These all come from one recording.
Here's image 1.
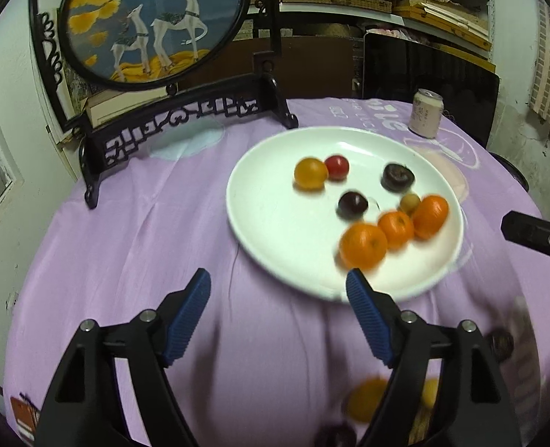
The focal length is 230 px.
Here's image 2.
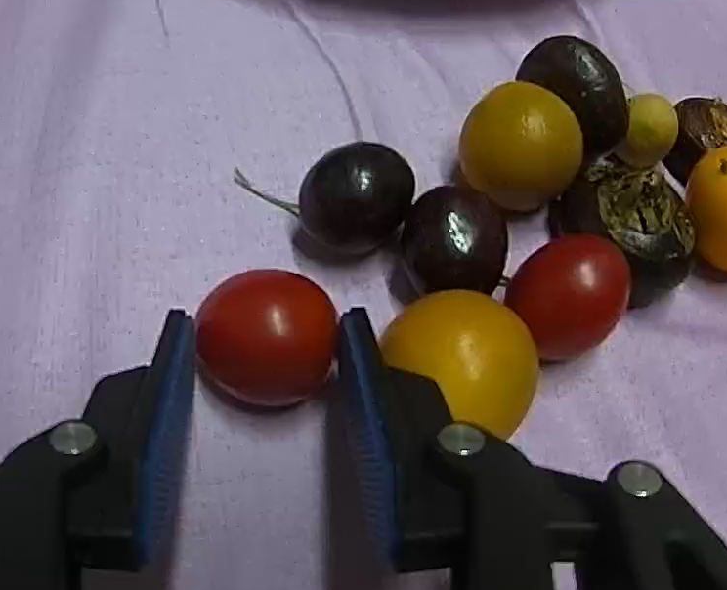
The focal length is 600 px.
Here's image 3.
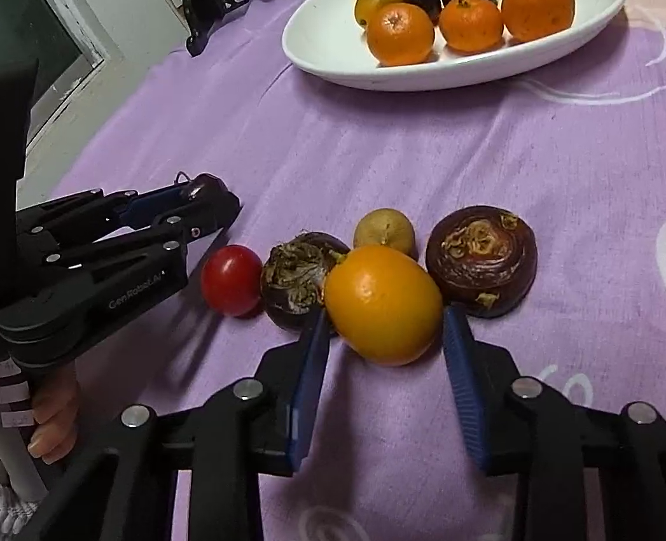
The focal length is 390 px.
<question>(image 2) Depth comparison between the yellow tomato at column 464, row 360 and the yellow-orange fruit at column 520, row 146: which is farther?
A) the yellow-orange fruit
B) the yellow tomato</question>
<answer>A) the yellow-orange fruit</answer>
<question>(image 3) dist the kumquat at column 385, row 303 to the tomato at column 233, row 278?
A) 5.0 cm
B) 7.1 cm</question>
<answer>B) 7.1 cm</answer>
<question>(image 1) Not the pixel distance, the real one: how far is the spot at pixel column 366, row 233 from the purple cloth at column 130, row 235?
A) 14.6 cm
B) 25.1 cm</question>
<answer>B) 25.1 cm</answer>
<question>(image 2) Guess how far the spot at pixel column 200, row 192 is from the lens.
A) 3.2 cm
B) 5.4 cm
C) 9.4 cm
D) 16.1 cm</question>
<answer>D) 16.1 cm</answer>
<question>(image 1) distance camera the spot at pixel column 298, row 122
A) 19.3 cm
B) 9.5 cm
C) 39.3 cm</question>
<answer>C) 39.3 cm</answer>
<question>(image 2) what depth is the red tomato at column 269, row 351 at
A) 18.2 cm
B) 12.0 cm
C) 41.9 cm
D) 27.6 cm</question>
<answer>B) 12.0 cm</answer>
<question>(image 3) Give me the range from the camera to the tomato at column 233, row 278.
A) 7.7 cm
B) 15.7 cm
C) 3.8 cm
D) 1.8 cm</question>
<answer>B) 15.7 cm</answer>
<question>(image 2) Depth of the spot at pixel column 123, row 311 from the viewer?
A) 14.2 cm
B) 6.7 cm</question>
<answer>A) 14.2 cm</answer>
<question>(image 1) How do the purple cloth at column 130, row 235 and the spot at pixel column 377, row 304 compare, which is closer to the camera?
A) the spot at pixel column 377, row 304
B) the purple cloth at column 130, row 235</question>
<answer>A) the spot at pixel column 377, row 304</answer>
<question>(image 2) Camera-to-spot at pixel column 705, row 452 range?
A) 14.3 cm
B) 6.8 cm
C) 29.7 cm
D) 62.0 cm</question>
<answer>A) 14.3 cm</answer>
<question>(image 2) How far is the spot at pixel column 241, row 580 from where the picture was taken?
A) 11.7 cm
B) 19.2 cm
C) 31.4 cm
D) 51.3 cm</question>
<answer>A) 11.7 cm</answer>
